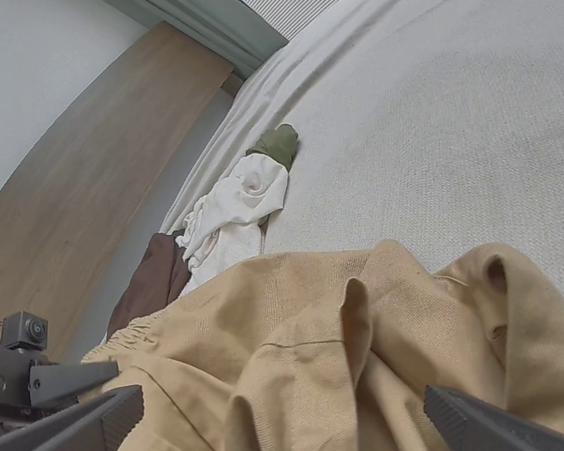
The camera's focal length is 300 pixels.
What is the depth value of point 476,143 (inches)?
7.0
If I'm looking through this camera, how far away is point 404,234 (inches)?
7.5
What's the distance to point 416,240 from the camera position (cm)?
18.0
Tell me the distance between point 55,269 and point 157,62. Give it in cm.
84.5
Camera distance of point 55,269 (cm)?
70.9
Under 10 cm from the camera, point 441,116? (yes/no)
No
